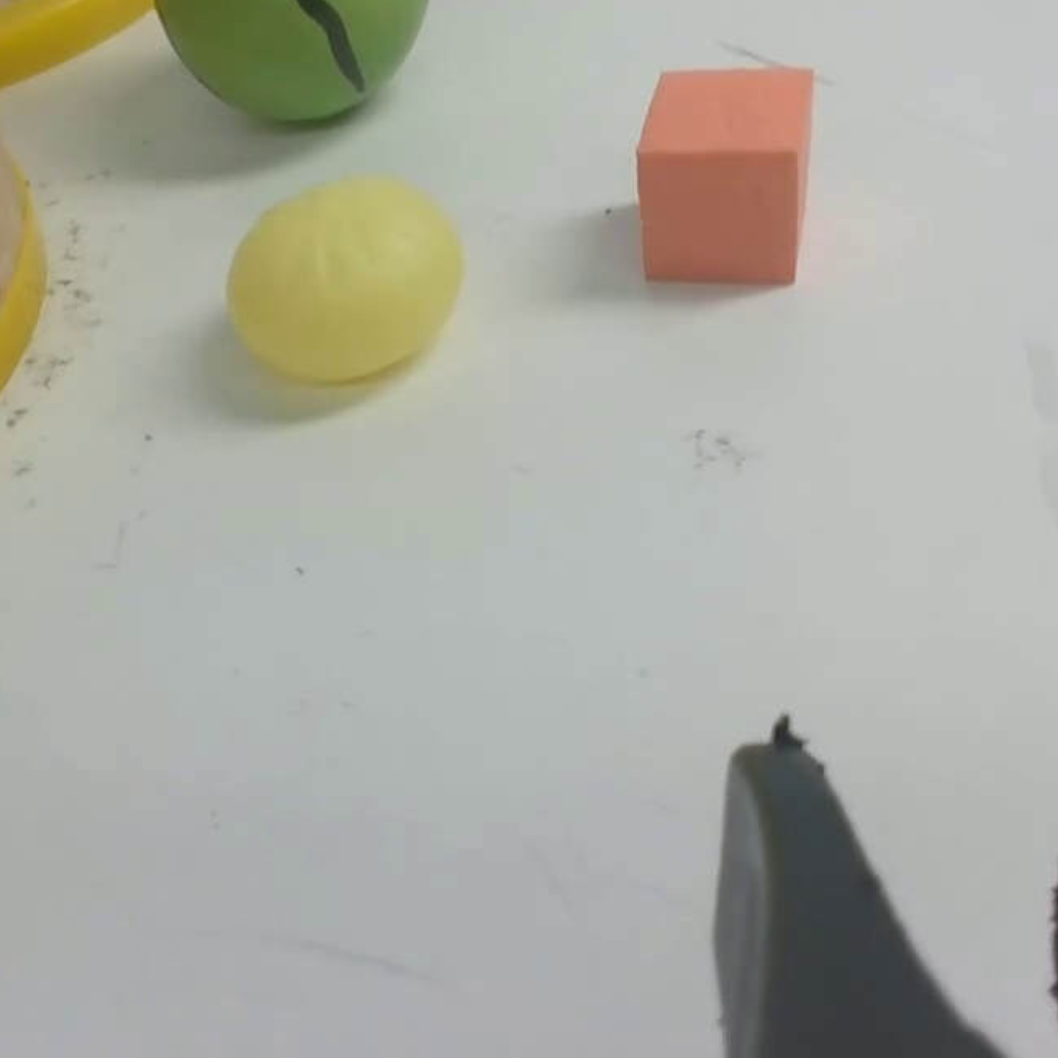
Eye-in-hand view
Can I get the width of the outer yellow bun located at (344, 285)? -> 5 cm
